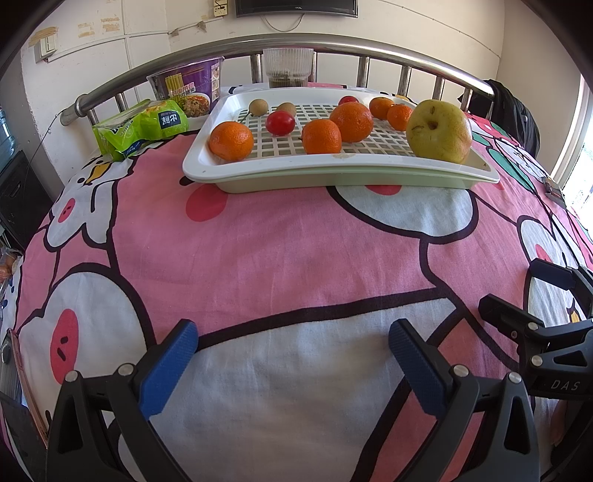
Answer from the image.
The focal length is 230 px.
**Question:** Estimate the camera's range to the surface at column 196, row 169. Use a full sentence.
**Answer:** In this image, the depth of the surface at column 196, row 169 is roughly 14.2 cm.

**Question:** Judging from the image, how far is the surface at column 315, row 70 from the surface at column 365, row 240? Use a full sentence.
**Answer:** A string stretched from the surface at column 315, row 70 to the surface at column 365, row 240 would measure 56.5 cm.

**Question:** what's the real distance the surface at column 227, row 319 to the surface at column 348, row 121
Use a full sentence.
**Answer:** The distance separating the surface at column 227, row 319 and the surface at column 348, row 121 is roughly 19.9 cm.

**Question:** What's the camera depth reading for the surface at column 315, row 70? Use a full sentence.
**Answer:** Relative to the camera, the surface at column 315, row 70 sits at a depth of 45.2 cm.

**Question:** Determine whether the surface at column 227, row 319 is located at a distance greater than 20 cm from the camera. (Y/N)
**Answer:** N.

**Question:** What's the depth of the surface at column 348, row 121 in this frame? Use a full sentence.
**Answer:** Relative to the camera, the surface at column 348, row 121 sits at a depth of 18.7 cm.

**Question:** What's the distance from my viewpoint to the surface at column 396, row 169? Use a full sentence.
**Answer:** Along the camera's viewing axis, the surface at column 396, row 169 is 14.7 cm out.

